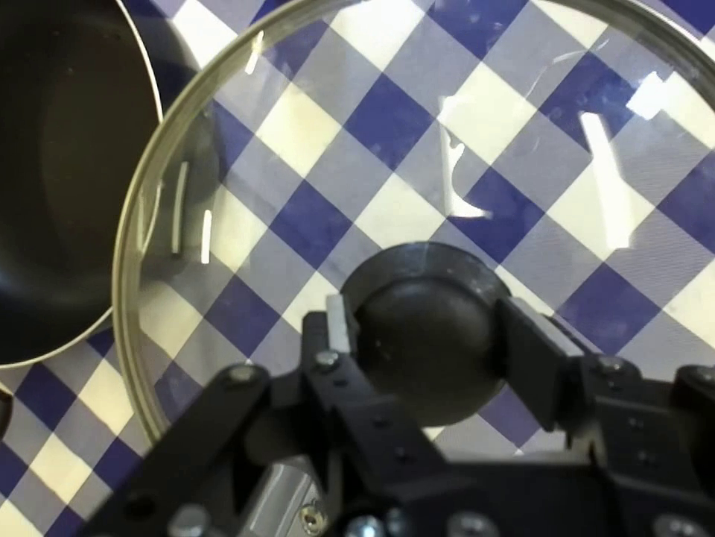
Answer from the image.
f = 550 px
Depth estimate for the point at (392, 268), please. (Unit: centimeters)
16.8
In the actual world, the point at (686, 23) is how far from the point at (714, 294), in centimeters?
15.2
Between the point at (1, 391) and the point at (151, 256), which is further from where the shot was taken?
point at (1, 391)
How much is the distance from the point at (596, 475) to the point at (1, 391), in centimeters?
34.2
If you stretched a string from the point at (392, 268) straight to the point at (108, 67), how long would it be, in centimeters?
30.1
